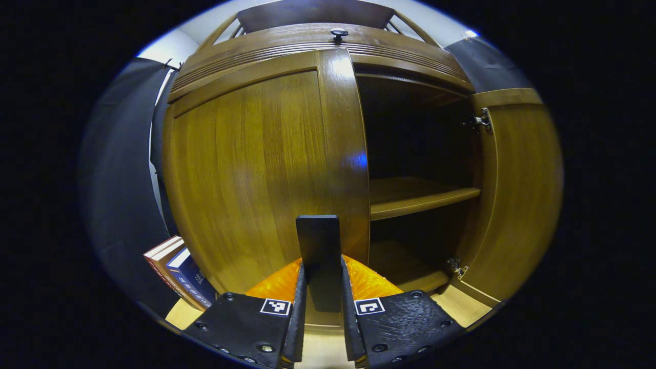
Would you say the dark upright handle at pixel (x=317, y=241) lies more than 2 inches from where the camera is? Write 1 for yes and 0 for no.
1
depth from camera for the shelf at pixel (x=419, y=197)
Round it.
From the viewpoint of this photo, the shelf at pixel (x=419, y=197) is 9 inches away.
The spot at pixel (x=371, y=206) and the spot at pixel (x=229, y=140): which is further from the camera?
Out of the spot at pixel (x=371, y=206) and the spot at pixel (x=229, y=140), the one further from the camera is the spot at pixel (x=371, y=206).
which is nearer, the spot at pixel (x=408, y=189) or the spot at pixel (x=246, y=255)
Between the spot at pixel (x=408, y=189) and the spot at pixel (x=246, y=255), the one that comes first in depth is the spot at pixel (x=246, y=255).
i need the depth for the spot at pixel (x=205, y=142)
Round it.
Along the camera's viewing axis, the spot at pixel (x=205, y=142) is 5 inches out.
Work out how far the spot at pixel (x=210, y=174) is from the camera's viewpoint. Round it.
The spot at pixel (x=210, y=174) is at a depth of 5 inches.
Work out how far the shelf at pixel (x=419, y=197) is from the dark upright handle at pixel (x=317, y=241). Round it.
The segment joining the shelf at pixel (x=419, y=197) and the dark upright handle at pixel (x=317, y=241) has a length of 8 inches.
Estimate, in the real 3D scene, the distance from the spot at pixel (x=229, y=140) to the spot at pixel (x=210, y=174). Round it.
A string stretched from the spot at pixel (x=229, y=140) to the spot at pixel (x=210, y=174) would measure 2 inches.
